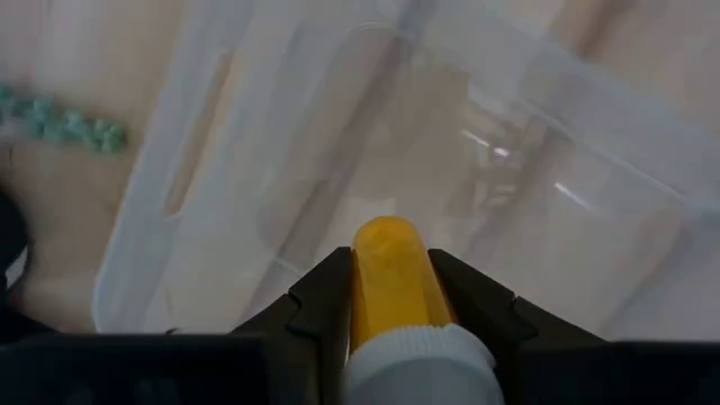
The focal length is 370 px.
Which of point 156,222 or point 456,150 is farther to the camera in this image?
point 156,222

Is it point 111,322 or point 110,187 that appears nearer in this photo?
point 110,187

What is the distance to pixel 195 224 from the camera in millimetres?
177

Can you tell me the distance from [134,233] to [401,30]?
0.159 meters

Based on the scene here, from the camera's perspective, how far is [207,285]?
7.30 inches

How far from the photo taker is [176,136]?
0.544 ft

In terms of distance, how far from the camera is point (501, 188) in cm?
15.5

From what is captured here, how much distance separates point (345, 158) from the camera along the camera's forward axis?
159mm

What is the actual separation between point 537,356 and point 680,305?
15.9 centimetres

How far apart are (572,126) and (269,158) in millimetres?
128

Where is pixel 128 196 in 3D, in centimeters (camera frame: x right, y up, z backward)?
(-11.5, 0.5, -17.7)

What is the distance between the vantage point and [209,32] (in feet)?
0.497

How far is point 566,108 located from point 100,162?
21.0 cm

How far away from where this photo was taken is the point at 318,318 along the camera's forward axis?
0.065 meters

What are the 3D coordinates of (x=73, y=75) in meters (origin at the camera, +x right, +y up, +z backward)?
(-0.131, 0.059, -0.164)

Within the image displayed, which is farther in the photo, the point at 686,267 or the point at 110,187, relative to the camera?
the point at 110,187

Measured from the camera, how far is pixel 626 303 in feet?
0.530

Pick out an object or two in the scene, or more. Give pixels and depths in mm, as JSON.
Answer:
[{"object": "amber medicine bottle", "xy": [387, 270], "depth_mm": 79}]
